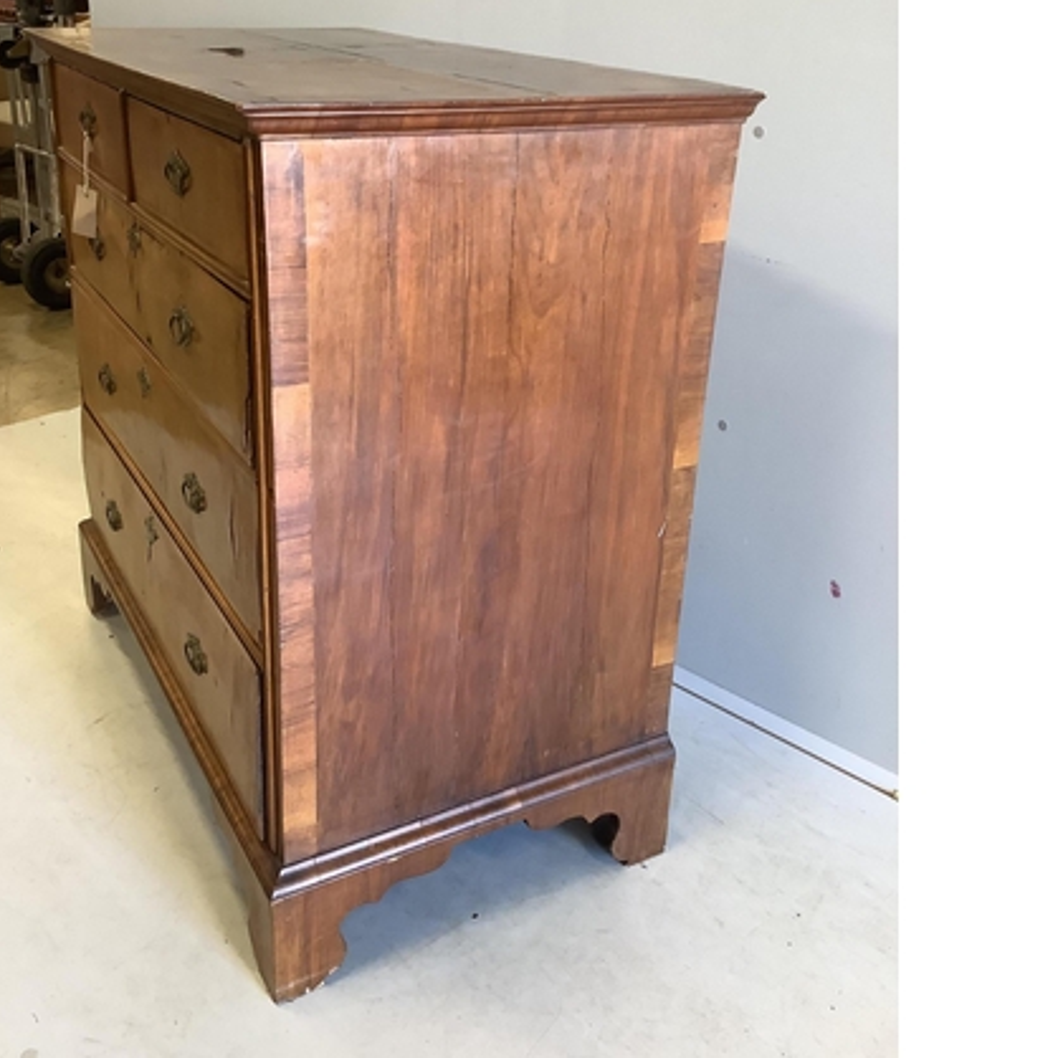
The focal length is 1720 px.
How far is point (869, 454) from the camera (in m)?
2.34
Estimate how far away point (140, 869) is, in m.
2.30
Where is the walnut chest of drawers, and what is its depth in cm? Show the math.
Position in the image: (391, 431)
Edge pixels: (360, 36), (421, 871)
Size in pixels = sqrt((421 - 360)^2 + (871 - 36)^2) = 837 px
Real size ≈ 98.9 cm
Distance from the camera = focal length * real size / size in pixels = 1720 * 98.9 / 837 = 203.2 cm
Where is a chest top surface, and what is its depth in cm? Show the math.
Position in the image: (375, 82)
Edge pixels: (36, 41), (755, 102)
Size in pixels = sqrt((755 - 36)^2 + (102 - 41)^2) = 722 px
Real size ≈ 83.0 cm
Distance from the camera = focal length * real size / size in pixels = 1720 * 83.0 / 722 = 197.7 cm
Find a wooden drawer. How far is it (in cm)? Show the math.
Position in the image: (180, 618)
Edge pixels: (84, 411), (261, 831)
Size in pixels = sqrt((261 - 84)^2 + (831 - 411)^2) = 456 px
Real size ≈ 60.7 cm
Distance from the camera = focal length * real size / size in pixels = 1720 * 60.7 / 456 = 229.0 cm
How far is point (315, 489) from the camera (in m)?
1.91
